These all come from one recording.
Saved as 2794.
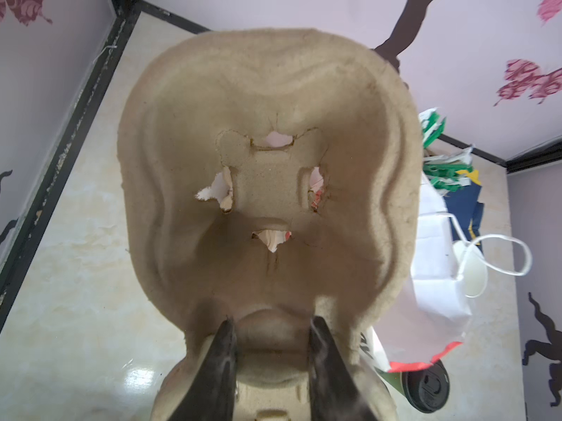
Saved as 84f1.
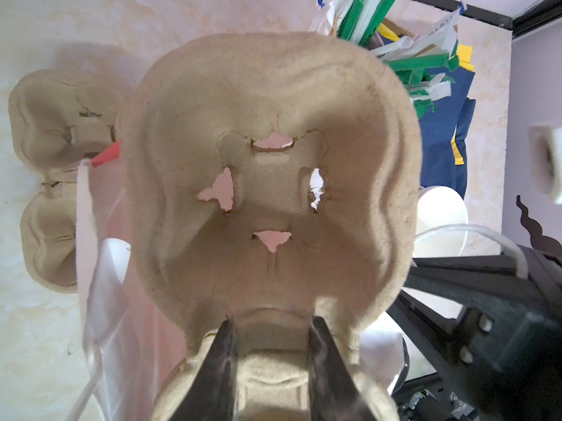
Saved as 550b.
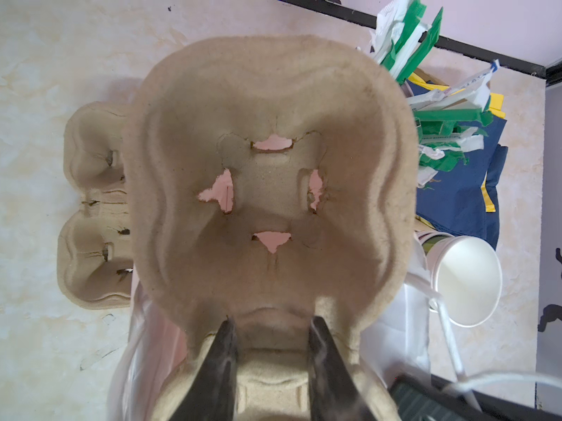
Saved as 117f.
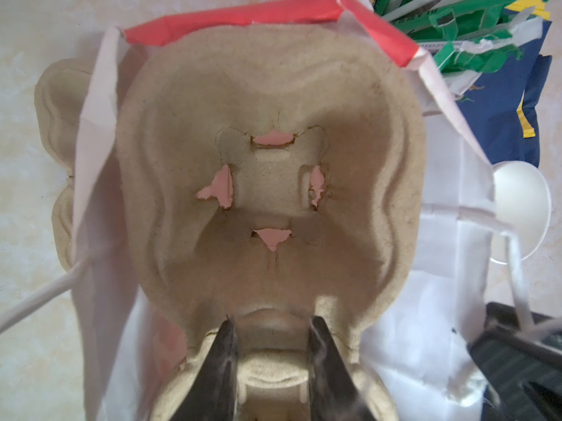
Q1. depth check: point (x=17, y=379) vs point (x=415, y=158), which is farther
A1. Point (x=17, y=379).

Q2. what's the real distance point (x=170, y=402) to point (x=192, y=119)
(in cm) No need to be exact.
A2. 9 cm.

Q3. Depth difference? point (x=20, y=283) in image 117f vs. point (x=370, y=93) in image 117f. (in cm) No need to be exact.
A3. 20 cm.

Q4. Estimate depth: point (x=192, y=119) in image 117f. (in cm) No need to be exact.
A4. 8 cm.

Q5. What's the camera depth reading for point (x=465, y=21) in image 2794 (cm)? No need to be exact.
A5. 47 cm.

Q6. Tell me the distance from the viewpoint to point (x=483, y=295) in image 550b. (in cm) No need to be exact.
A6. 28 cm.

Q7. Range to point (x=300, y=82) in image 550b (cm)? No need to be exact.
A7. 9 cm.

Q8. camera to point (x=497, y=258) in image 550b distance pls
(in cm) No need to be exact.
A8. 27 cm.

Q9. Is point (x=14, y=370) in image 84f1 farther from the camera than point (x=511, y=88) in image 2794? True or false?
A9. False.

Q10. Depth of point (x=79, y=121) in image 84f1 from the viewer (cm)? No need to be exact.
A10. 26 cm.

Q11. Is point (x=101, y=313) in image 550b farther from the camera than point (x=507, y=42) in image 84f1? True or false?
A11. False.

